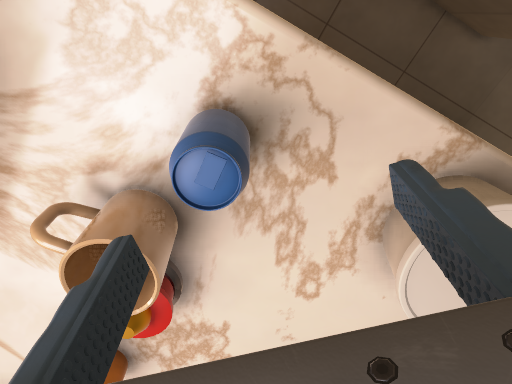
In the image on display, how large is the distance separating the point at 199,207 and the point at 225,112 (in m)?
0.086

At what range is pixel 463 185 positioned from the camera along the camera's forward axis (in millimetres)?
309

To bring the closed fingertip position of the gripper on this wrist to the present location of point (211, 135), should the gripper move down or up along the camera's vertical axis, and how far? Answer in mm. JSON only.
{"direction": "up", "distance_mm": 49}

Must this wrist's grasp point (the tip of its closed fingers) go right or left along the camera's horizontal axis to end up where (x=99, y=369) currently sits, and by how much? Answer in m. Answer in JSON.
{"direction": "left", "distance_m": 0.051}

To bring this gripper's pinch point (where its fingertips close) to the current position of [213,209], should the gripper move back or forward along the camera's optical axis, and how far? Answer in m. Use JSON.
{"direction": "forward", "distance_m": 0.091}

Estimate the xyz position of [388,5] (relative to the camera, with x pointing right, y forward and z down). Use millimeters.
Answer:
(398, 1081, -561)

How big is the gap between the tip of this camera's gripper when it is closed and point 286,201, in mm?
193

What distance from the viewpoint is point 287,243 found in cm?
36.7

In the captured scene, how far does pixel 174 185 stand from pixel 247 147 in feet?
0.200

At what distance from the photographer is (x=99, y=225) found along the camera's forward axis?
276 mm

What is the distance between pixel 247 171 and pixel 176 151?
4.9cm

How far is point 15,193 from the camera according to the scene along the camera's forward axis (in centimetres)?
33.8

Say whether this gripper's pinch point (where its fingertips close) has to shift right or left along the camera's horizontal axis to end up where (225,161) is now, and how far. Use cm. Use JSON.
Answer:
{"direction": "left", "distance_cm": 2.2}

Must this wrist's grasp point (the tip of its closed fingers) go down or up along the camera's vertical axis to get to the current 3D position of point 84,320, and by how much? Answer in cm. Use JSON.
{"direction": "down", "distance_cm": 2.9}

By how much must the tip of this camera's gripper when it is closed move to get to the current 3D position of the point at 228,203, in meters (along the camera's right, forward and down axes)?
(-0.021, 0.089, -0.004)

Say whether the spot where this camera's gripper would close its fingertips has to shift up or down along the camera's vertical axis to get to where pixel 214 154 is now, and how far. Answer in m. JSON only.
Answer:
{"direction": "up", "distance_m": 0.036}

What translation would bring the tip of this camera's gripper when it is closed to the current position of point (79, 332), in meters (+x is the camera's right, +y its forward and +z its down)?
(-0.056, -0.045, 0.031)

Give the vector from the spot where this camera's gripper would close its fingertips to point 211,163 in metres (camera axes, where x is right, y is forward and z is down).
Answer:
(-0.031, 0.078, -0.030)

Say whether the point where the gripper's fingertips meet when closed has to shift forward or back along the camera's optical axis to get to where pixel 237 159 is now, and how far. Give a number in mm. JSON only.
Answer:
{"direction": "forward", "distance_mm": 81}

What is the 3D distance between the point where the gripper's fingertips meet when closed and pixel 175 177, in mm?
103
